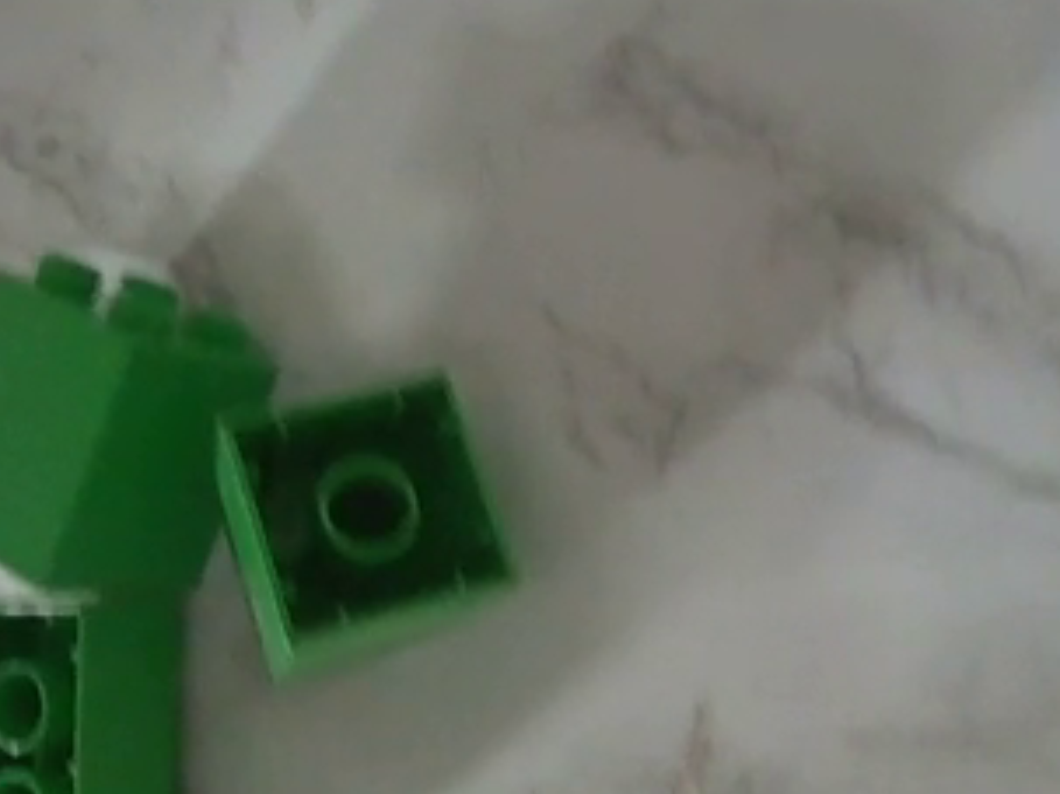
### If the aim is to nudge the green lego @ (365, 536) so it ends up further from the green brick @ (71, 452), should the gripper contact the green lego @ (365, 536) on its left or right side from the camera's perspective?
left

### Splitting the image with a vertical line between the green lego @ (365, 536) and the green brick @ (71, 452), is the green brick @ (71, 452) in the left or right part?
left

